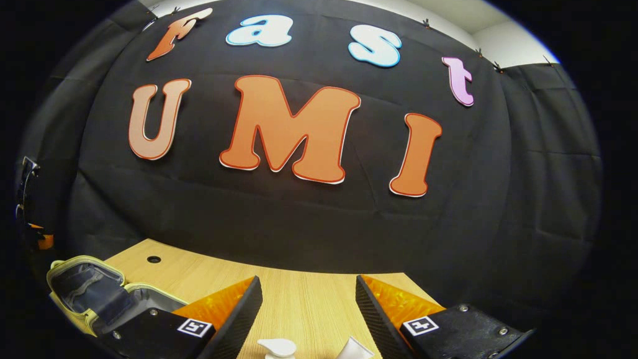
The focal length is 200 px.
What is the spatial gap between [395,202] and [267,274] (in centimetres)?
51.0

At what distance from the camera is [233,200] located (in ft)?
1.847

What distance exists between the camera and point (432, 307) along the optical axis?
0.078 m

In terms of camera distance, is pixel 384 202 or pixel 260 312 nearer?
pixel 260 312

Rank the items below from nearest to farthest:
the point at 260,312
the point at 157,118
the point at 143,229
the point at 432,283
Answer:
the point at 260,312 < the point at 157,118 < the point at 143,229 < the point at 432,283

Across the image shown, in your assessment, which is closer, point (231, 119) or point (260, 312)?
point (260, 312)

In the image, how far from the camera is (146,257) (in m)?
0.447

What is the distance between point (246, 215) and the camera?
0.579 meters

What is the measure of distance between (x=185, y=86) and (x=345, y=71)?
1.701 feet

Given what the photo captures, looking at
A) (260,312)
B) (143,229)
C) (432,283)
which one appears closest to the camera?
(260,312)

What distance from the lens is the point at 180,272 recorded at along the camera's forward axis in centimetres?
45.9

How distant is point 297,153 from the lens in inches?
21.63

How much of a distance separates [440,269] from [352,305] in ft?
1.691

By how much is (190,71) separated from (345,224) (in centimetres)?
79.7

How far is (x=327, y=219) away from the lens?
0.605m

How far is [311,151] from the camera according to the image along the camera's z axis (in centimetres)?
55.1

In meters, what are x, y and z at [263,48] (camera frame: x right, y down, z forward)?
(-0.170, -0.495, 0.505)

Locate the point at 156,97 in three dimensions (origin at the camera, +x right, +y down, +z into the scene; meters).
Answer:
(-0.559, -0.343, 0.471)

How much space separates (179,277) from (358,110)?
2.611 ft

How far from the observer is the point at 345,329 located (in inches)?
14.76

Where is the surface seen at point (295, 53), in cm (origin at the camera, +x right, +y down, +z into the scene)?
(-6.6, -45.9, 51.6)

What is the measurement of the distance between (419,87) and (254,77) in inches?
21.40
